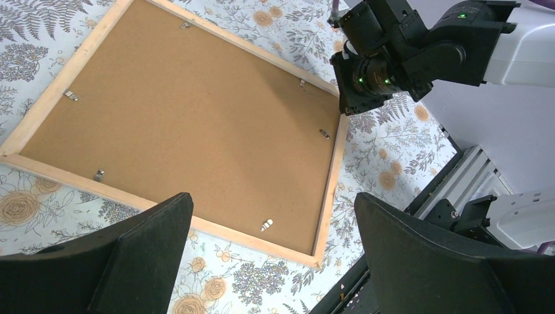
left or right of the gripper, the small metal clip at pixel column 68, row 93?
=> left
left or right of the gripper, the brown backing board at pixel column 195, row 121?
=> left
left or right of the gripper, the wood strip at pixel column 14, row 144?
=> left
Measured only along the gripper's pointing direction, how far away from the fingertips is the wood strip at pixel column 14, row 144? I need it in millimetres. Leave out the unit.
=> 154
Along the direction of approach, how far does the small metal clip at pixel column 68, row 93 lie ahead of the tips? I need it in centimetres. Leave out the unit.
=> 23.6
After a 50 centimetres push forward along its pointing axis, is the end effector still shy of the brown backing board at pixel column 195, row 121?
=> No
